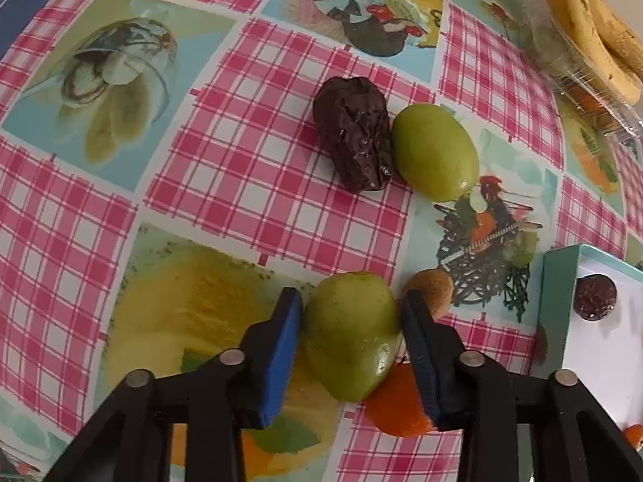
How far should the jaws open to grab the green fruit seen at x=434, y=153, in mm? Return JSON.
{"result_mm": 48}
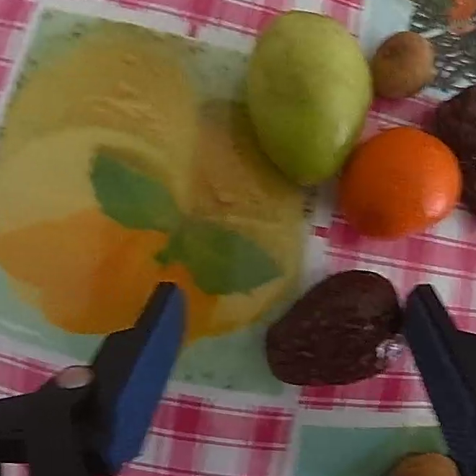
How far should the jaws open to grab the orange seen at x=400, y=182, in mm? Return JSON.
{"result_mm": 38}
